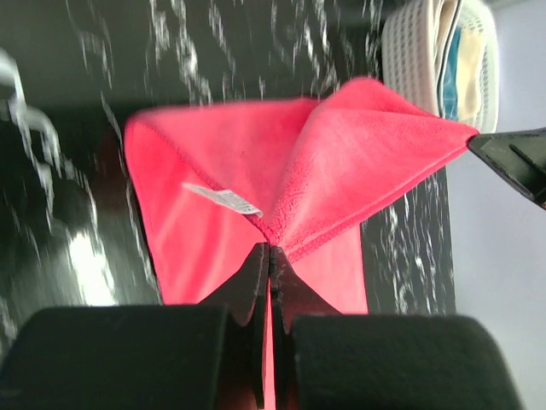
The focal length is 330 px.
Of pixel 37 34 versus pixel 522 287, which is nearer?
pixel 37 34

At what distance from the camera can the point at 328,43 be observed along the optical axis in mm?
419

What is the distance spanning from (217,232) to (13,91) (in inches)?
6.84

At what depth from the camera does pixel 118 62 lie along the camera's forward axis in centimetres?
24.4

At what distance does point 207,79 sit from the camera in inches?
11.74

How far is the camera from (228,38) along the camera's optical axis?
0.312 metres

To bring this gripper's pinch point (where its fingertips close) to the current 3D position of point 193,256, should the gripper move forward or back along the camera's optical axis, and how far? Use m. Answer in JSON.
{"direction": "forward", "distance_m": 0.139}

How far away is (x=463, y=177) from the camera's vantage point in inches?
30.20

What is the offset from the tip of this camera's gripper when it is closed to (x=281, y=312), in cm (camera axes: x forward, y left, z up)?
(-7.6, -0.4, -0.4)

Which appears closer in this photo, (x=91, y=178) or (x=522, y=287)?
(x=91, y=178)

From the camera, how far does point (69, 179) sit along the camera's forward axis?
22.5cm

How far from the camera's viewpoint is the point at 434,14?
42.9 cm

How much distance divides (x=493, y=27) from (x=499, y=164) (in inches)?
19.03

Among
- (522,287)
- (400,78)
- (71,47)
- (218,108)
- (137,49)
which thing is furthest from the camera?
(522,287)

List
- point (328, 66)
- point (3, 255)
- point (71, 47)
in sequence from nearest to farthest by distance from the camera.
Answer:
point (3, 255) < point (71, 47) < point (328, 66)

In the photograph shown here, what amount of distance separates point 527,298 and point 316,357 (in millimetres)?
938

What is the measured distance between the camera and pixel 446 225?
2.422ft

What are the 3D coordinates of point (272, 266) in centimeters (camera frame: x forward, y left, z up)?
(11.1, 0.1, -1.9)

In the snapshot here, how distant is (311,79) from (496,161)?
0.218 m

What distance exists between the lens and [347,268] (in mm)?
465

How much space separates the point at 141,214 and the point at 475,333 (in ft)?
0.855

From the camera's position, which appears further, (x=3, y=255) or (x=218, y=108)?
(x=218, y=108)

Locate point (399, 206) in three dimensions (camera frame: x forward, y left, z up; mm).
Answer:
(571, -216, 3)

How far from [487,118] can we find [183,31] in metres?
0.650

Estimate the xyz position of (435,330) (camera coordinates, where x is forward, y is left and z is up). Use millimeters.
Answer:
(32, -16, -12)

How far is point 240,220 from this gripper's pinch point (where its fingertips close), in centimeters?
16.4

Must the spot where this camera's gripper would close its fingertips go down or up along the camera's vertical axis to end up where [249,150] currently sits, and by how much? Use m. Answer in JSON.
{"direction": "up", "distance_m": 0.072}
